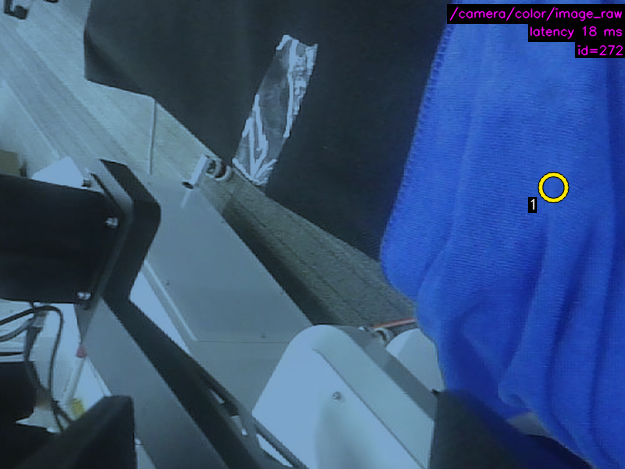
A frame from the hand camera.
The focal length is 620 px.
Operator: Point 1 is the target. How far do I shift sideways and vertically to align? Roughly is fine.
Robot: right 0.11 m, then up 0.02 m
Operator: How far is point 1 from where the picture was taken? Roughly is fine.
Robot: 0.25 m
